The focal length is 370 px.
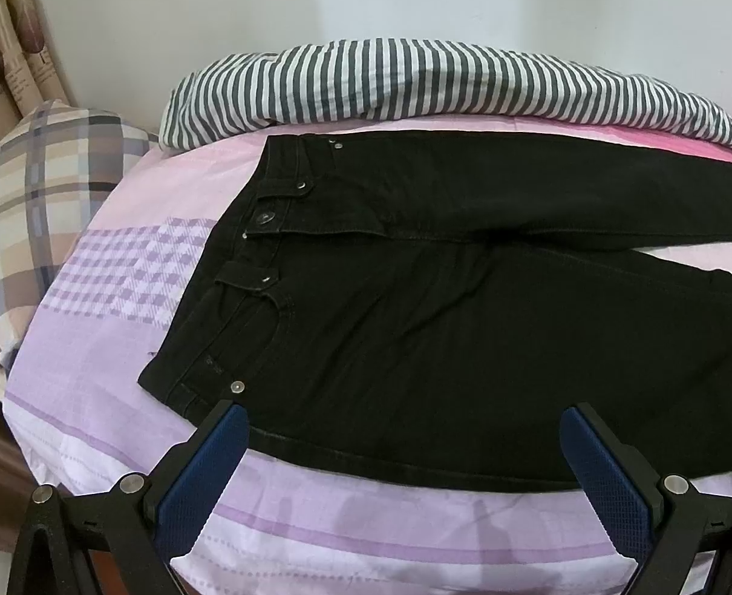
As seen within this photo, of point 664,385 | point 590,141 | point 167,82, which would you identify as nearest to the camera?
point 664,385

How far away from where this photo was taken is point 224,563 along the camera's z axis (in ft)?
0.589

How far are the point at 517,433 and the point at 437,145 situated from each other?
1.101 ft

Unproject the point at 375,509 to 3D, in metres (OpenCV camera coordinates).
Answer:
(0.003, 0.125, 0.195)

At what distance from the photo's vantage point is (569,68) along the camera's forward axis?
16.06 inches

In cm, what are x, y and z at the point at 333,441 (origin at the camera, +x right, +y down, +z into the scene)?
(-2.2, 9.0, 22.2)

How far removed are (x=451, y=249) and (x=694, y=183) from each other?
1.242ft

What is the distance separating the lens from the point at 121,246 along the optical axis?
1.290ft

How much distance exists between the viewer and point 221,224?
368 millimetres

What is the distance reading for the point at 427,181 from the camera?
363 millimetres

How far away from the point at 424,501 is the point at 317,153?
0.378 metres

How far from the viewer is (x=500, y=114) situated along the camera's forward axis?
0.463 m

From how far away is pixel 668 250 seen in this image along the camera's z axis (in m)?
0.283

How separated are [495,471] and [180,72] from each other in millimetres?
851

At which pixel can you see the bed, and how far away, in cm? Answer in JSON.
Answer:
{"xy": [118, 345], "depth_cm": 30.0}

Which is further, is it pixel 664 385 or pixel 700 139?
pixel 700 139

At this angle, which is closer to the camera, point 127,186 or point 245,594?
point 245,594

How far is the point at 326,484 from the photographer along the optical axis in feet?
0.684
